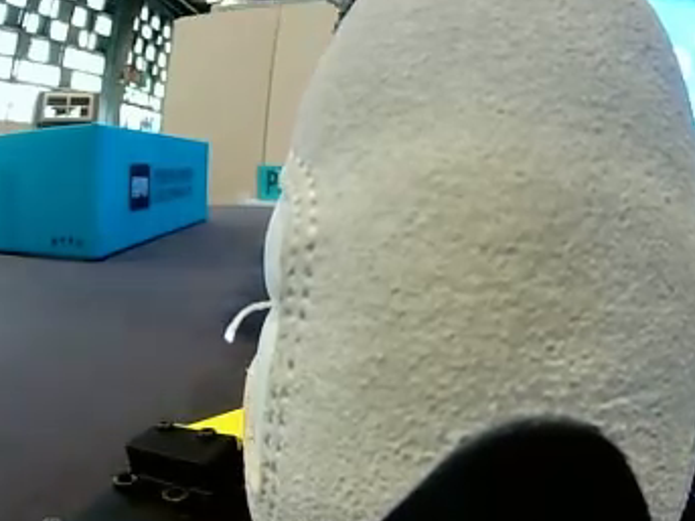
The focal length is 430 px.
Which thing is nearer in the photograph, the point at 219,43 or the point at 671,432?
the point at 671,432

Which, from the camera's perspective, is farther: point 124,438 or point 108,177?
point 108,177

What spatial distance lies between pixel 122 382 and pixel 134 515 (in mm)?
134

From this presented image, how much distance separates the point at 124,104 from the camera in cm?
533.2

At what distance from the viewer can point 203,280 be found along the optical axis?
0.364 m

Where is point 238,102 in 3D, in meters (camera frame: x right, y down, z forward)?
(-0.701, -0.934, 2.434)

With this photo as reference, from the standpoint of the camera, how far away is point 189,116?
2529 mm

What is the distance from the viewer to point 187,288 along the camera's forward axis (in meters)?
0.335

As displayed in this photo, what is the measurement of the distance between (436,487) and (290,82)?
2.546 meters

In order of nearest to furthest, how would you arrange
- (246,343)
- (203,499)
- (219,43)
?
(203,499) → (246,343) → (219,43)

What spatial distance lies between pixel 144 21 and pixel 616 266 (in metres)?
7.028

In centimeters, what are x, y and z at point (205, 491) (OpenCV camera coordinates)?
(-3.1, 4.6, 7.4)

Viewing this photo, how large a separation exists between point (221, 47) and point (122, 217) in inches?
93.76

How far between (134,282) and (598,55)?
37.2cm

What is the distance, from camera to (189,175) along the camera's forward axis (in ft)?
2.155

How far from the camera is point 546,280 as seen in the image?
0.048 metres

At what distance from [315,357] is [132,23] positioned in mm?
7004

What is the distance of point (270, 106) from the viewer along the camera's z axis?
2.392 m

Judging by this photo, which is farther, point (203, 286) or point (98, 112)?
point (98, 112)

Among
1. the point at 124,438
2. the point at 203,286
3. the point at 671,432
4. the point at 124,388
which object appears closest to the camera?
the point at 671,432

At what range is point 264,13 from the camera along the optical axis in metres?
2.292

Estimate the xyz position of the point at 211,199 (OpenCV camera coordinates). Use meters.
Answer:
(-0.860, -0.363, 2.574)

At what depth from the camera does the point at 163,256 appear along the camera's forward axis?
0.445m
